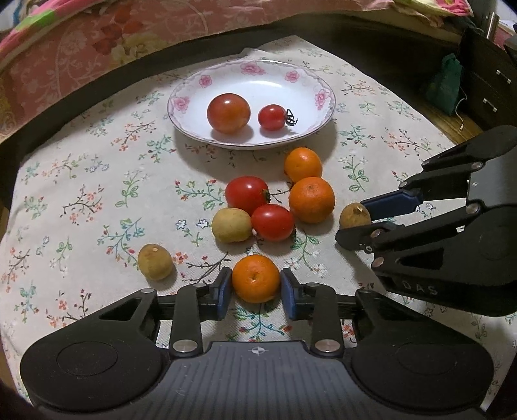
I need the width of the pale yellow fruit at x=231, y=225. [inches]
1 inch
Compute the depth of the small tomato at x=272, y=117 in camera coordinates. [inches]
9 inches
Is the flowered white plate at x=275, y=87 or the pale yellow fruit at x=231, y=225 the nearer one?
The pale yellow fruit
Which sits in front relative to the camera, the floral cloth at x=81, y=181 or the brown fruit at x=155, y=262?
The brown fruit
